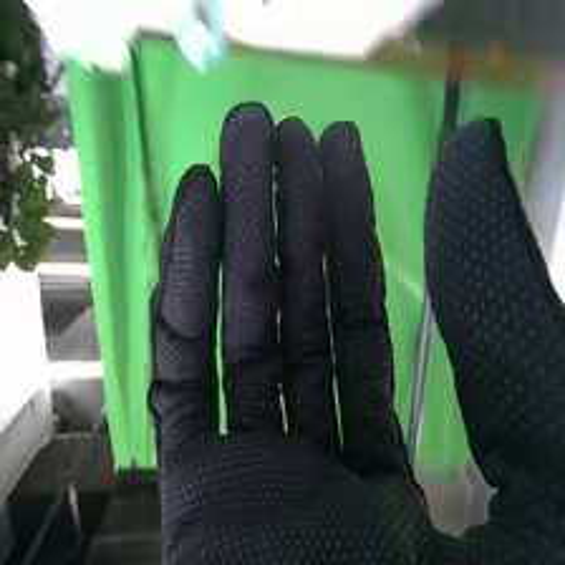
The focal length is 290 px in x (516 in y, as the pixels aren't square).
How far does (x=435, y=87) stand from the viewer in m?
1.23

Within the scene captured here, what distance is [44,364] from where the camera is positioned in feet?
9.37

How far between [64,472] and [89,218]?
2062mm

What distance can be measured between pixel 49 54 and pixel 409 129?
274.4 cm

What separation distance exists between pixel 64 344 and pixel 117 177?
2488mm

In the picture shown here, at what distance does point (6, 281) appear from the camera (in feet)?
8.07

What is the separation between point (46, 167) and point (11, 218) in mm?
368

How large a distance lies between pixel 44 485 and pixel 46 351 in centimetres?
82.4

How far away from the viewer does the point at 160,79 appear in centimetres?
114.8

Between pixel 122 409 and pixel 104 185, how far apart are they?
59.5cm

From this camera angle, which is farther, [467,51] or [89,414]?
[89,414]

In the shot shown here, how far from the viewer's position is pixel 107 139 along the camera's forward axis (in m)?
1.15

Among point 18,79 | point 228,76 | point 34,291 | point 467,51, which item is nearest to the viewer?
point 467,51

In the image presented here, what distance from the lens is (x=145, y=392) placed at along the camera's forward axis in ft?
4.45

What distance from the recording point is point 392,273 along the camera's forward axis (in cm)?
138.1

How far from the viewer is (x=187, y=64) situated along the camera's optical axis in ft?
3.73

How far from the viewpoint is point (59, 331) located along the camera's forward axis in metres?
3.04

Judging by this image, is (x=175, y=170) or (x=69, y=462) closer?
(x=175, y=170)

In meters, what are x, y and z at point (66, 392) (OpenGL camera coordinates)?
(-2.196, -0.631, -2.837)

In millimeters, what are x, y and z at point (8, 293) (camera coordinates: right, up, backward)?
(-2435, -65, -2491)

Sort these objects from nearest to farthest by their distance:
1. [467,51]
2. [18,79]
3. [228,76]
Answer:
[467,51]
[228,76]
[18,79]

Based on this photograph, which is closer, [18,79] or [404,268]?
[404,268]

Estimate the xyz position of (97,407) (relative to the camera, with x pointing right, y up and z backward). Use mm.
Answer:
(-1911, -723, -2868)
